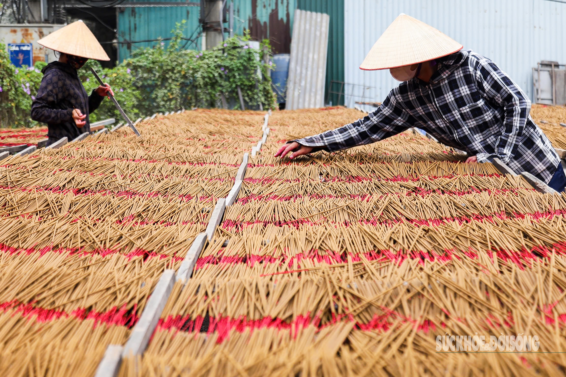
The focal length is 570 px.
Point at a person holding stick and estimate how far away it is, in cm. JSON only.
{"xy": [66, 83], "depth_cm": 347.2}
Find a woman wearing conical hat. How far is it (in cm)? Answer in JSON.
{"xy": [447, 105], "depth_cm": 272.3}
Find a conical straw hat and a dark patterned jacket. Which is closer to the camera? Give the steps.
Conical straw hat: pixel (408, 44), depth ≈ 256.3 cm
Dark patterned jacket: pixel (63, 101), depth ≈ 353.7 cm
Depths: 256.3 < 353.7
Closer: conical straw hat
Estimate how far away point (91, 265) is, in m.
1.81
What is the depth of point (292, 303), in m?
1.64
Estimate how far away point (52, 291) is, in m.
1.69
